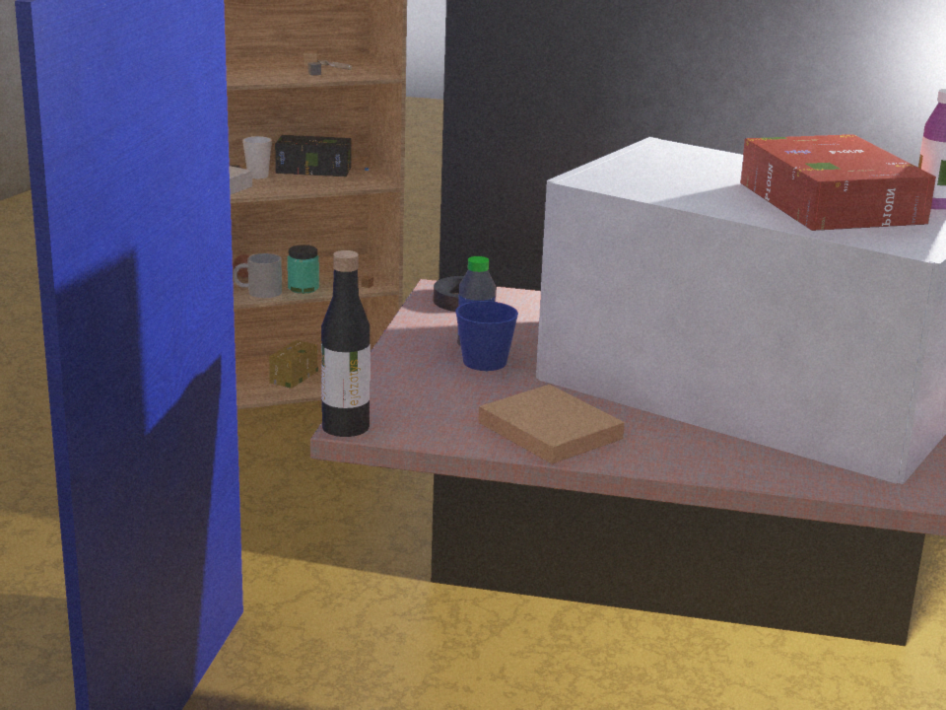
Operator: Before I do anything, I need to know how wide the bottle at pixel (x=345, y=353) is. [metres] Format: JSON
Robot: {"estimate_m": 0.06}
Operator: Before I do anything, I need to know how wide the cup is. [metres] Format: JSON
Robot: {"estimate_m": 0.07}
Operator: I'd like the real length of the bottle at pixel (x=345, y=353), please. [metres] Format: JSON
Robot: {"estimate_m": 0.24}
